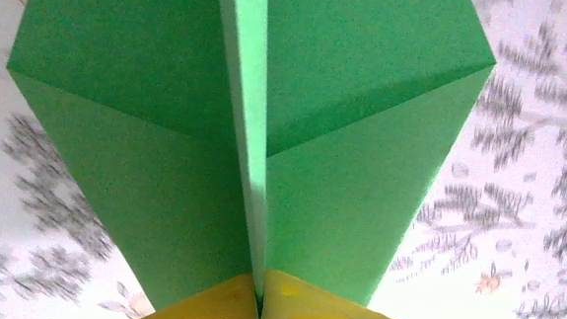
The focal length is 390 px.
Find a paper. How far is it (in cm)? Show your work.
Pixel: (165, 24)
Opposite edges: (35, 110), (468, 110)
Apparent size = 468 − 35 = 433 px
Physical size ≈ 9.6 cm
Depth = focal length × physical size ÷ apparent size = 390 × 9.6 ÷ 433 = 8.6 cm
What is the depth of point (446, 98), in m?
0.082
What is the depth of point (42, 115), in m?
0.086
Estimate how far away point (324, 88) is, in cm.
8.3
